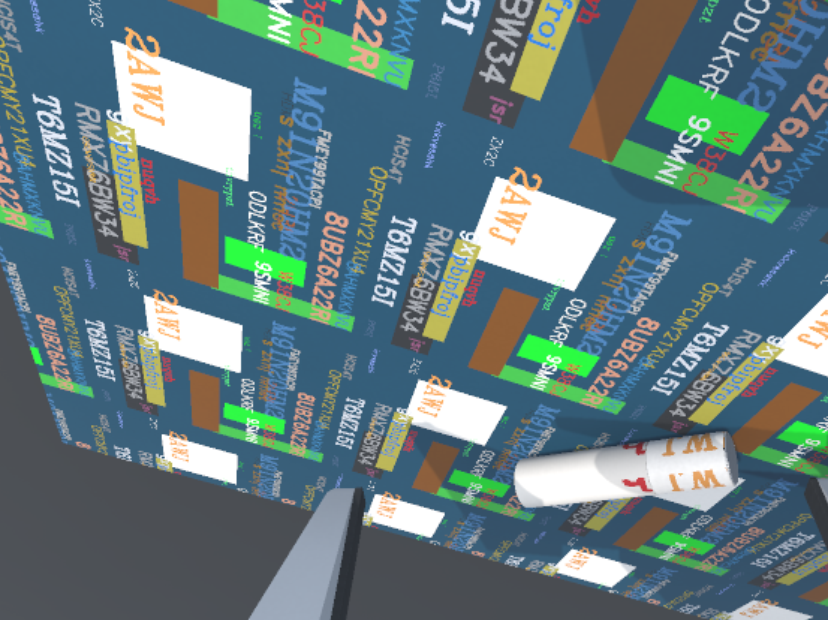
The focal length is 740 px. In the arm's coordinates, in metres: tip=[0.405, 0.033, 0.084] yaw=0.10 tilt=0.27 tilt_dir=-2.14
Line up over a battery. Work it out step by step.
Battery: at (628, 470)
Going straight down, the gripper lands at: (593, 404)
Gap right in the image ≈ 0.008 m
Gap up in the image ≈ -0.010 m
Image right, in the arm's axes = (cos(yaw), sin(yaw)) = (cos(0.10), sin(0.10)) = (0.995, 0.100)
Image up, in the arm's axes = (-sin(yaw), cos(yaw)) = (-0.100, 0.995)
Move = gap right × image right + gap up × image up = 0.008 × (0.995, 0.100) + (-0.010) × (-0.100, 0.995) = (0.009, -0.009) m
Goal = tip + move = (0.405, 0.033) + (0.009, -0.009) = (0.414, 0.024) m
Distance to move = √(0.009² + (-0.009)²) = 0.013 m
Lined up before moving (within 0.02 m)? 0.013 < 0.02, so yes
